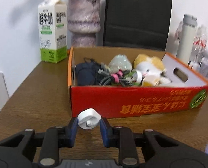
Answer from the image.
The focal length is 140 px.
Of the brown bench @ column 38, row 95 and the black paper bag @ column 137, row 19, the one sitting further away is the black paper bag.
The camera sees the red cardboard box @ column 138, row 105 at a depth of 9.7 inches.
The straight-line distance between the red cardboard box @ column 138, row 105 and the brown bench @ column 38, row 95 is 8.5 inches.
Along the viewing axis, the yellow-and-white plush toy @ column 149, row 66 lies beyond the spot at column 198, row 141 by 6.4 inches.
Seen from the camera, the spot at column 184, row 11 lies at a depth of 21.6 inches.
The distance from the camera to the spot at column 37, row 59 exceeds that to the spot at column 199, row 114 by 14.6 inches.
